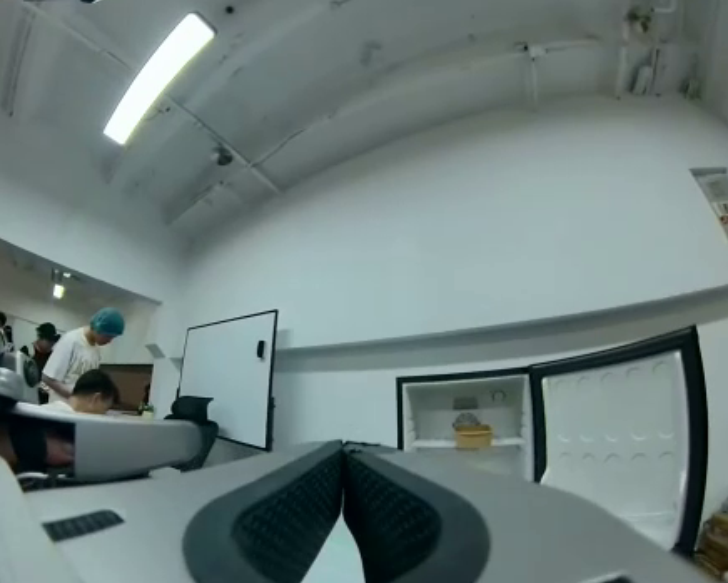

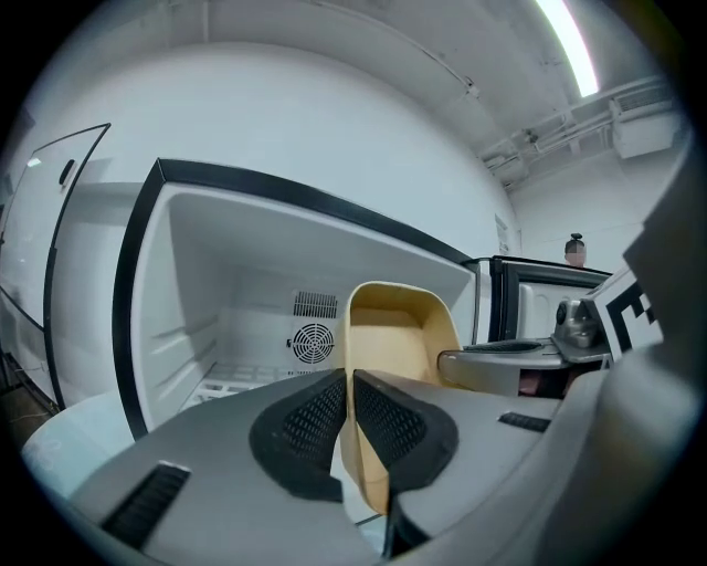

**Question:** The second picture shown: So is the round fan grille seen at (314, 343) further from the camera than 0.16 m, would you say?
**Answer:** yep

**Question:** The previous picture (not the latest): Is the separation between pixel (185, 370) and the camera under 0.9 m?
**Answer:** nope

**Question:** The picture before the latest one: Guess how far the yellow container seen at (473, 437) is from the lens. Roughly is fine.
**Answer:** approx. 0.6 m

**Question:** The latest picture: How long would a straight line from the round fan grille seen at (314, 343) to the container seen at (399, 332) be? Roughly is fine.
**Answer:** approx. 0.2 m

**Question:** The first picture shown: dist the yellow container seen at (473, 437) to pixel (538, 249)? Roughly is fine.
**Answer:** approx. 1.0 m

